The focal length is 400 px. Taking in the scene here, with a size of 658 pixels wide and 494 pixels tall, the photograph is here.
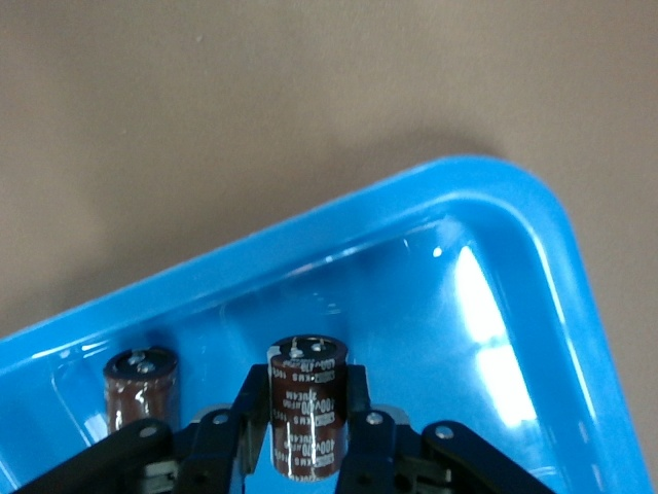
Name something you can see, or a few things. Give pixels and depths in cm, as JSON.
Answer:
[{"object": "brown electrolytic capacitor", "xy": [306, 412], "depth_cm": 13.8}]

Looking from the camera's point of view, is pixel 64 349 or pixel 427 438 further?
pixel 64 349

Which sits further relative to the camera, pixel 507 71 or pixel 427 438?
pixel 507 71

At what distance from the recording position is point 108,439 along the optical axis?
10.6 centimetres

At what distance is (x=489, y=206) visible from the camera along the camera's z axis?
12.6 centimetres

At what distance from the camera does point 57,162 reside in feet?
0.570

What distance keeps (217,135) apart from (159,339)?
0.315ft

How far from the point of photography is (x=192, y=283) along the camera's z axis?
0.463 feet

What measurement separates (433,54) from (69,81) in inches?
5.83

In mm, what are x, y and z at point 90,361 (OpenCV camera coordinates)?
(-117, 53, 191)

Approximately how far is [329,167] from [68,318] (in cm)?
11.6

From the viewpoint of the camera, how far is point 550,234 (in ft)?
0.406

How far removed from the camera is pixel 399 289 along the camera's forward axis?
16.4 cm

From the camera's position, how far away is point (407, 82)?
0.149 m

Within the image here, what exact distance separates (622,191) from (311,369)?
13.3cm

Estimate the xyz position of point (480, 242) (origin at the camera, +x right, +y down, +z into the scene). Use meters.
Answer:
(0.057, -0.003, 0.154)

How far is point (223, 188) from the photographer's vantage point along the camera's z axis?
0.167 meters

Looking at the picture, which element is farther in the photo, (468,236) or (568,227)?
(468,236)
